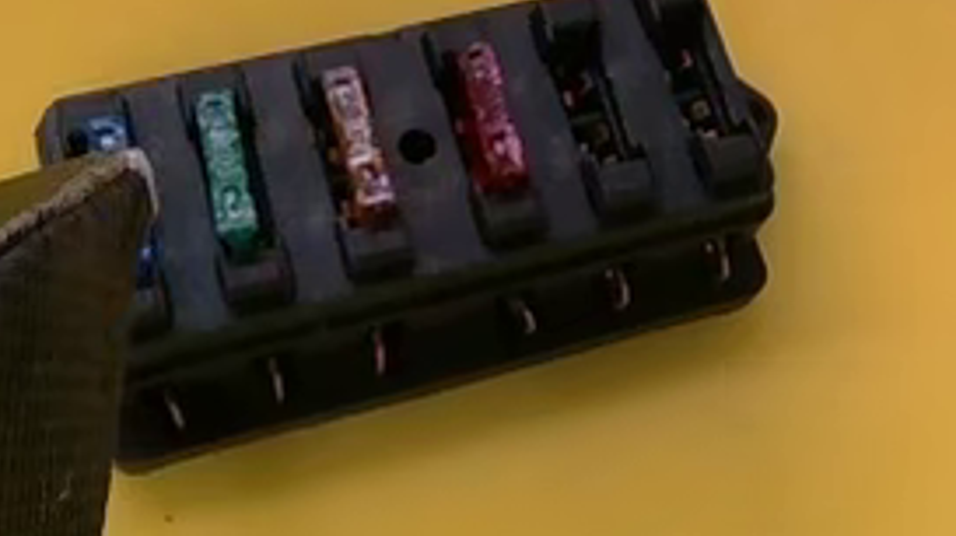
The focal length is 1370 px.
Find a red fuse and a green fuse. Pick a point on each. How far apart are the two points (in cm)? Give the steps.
Red fuse: at (488, 134), depth ≈ 17.3 cm
Green fuse: at (239, 229), depth ≈ 16.2 cm
Offset in the image plane ≈ 3.1 cm
Depth offset = 17.3 − 16.2 = 1.1 cm
Distance = √(offset in the image plane² + depth offset²) = √(3.1² + 1.1²) = 3.3 cm
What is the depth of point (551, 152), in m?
0.177
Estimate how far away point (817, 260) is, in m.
0.204
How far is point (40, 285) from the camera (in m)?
0.080
